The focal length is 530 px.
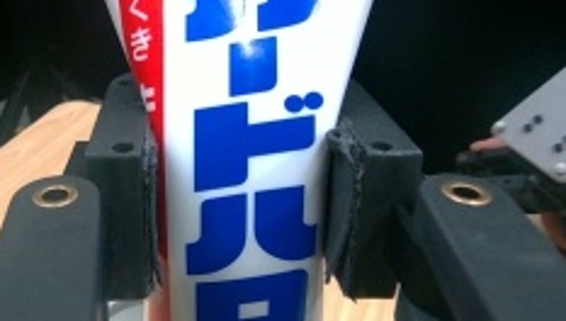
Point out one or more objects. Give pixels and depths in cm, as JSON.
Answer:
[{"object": "tube", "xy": [248, 108], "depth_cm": 8.8}]

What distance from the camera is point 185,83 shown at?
86 millimetres

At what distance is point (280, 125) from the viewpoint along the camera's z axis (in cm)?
9.0

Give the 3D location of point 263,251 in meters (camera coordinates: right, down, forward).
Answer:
(-0.004, 0.016, 0.095)

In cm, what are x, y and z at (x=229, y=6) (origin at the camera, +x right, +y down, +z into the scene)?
(-0.9, -2.5, 8.3)

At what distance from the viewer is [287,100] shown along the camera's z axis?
3.50 inches

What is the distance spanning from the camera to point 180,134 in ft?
0.288

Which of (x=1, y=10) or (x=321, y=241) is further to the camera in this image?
(x=1, y=10)

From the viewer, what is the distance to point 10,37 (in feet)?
3.974

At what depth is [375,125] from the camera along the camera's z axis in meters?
0.091

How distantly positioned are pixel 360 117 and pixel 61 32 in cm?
124.3

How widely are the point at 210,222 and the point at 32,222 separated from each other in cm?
3.3

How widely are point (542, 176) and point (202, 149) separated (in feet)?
0.904

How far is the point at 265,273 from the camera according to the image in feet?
0.314

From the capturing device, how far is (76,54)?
120.0 cm

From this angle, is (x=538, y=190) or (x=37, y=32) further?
(x=37, y=32)

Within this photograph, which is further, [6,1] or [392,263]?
[6,1]
